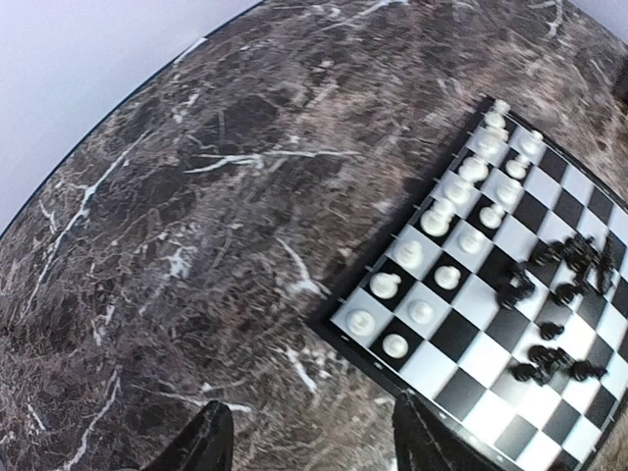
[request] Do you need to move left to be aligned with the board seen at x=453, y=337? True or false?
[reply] false
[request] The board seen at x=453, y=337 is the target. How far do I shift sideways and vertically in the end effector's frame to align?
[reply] 10.6 cm right; 7.2 cm down
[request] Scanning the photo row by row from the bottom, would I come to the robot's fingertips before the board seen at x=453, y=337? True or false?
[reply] true
